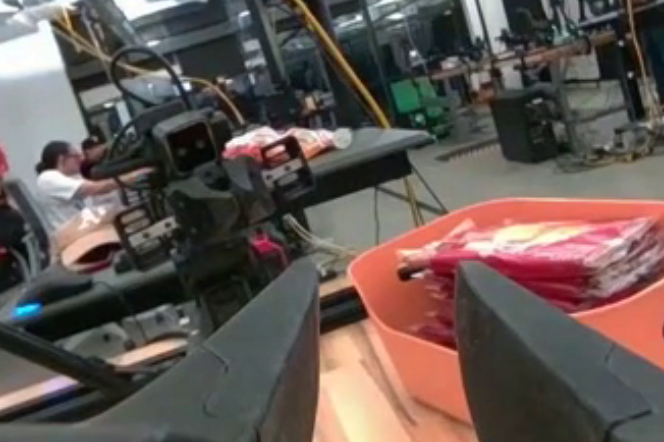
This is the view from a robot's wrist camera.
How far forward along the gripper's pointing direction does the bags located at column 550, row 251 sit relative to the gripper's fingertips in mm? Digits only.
314
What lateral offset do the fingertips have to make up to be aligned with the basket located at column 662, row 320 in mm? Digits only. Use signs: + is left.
-172
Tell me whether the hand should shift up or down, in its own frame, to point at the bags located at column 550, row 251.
down
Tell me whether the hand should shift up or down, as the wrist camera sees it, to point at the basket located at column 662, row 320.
down
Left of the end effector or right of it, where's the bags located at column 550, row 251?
right
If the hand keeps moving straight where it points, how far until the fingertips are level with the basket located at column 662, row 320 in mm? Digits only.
214
